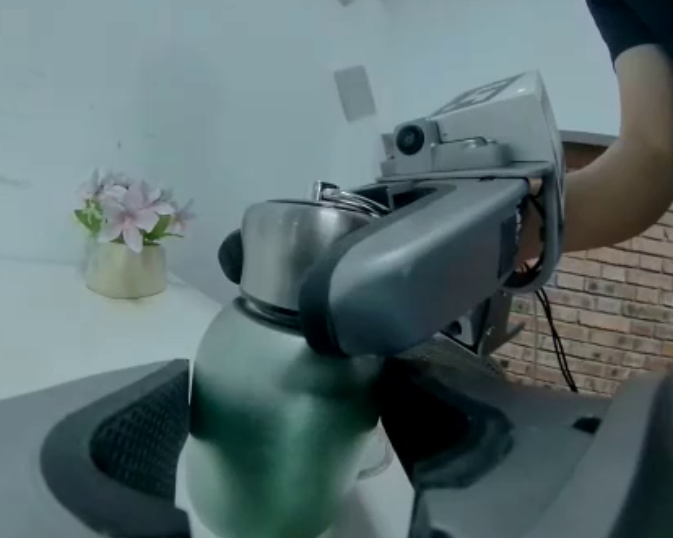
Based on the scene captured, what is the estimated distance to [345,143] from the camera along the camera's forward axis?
1.04 meters

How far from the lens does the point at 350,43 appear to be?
86.7cm

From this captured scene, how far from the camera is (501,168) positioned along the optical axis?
3.78 inches

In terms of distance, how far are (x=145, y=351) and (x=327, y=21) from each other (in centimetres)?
134.6

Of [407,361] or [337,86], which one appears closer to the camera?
[407,361]

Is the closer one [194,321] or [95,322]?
[95,322]

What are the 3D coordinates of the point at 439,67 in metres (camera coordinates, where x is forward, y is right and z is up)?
(0.877, 0.505, 0.877)

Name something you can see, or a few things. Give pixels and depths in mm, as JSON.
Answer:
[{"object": "green metal bottle", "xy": [270, 455], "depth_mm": 63}]

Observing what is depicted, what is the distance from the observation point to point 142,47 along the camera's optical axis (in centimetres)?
29.2

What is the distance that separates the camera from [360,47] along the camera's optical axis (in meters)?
0.85

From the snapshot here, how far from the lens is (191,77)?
412 mm

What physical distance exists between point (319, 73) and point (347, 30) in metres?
0.38

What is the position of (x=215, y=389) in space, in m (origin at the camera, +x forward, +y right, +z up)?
(0.064, -0.034, -0.037)

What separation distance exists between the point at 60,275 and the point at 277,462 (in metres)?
0.46

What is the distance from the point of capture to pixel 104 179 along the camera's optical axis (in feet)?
0.78

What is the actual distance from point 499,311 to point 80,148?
0.62 m

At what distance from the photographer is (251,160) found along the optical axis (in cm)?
63.0

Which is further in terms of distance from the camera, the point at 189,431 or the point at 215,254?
the point at 215,254
